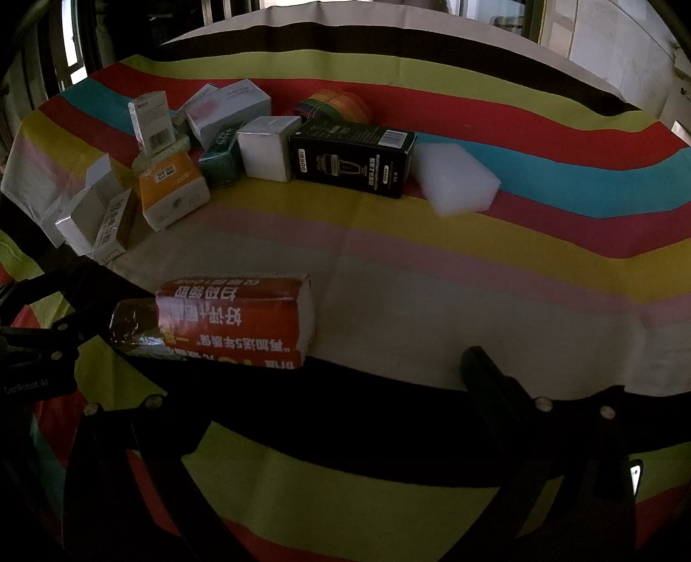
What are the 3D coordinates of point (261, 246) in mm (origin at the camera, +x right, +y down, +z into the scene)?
(-53, -15, 153)

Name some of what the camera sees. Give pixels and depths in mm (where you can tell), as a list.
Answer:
- orange box (173, 195): 150 mm
- red box (236, 322)

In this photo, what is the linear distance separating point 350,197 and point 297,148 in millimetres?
52

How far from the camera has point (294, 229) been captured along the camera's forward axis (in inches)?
6.37

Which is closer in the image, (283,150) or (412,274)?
(412,274)

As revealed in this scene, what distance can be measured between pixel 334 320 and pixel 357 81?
0.265 metres

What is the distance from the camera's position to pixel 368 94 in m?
0.248

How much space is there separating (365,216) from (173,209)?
13.7 cm

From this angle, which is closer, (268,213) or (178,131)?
(268,213)

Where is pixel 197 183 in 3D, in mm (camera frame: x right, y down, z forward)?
(-107, -62, 158)

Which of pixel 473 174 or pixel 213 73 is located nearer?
pixel 473 174

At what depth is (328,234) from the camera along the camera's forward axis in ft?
0.522

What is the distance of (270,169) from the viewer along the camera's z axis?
7.25 inches

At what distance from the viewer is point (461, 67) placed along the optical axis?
8.37 inches

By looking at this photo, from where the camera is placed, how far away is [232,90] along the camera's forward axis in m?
0.212

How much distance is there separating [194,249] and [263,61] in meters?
0.256

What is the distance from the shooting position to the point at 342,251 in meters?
0.152

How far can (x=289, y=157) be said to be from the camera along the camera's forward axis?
179mm
